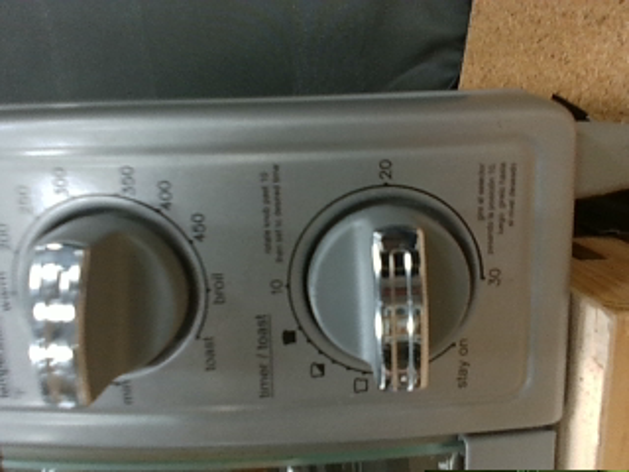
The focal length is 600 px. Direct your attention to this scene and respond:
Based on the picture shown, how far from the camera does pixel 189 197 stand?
0.13 metres

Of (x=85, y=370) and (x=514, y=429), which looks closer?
(x=85, y=370)

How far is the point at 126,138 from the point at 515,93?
8.6cm

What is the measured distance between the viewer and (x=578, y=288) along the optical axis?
0.15 meters

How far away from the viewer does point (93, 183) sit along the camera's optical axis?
0.418 ft

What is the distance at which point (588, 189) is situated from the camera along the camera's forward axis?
0.501 ft

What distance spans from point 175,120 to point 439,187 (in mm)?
57

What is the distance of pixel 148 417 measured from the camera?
140 mm

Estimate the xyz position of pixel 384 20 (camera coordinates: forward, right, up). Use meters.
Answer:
(0.373, 0.037, 0.132)

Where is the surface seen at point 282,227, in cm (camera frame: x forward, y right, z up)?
(12.9, -0.9, 0.2)

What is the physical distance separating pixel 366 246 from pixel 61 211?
2.57 inches

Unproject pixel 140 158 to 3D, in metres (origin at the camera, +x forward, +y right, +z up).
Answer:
(0.126, -0.038, 0.016)

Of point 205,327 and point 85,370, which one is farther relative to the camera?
point 205,327

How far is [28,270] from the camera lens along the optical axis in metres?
0.13

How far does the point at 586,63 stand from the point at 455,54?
0.475ft

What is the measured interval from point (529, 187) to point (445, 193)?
0.02 meters

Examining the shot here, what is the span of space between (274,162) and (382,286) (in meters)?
0.04

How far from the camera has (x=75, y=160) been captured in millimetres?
127

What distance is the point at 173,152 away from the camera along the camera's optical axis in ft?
0.41

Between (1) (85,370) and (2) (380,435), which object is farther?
(2) (380,435)

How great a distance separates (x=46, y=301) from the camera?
11.0cm
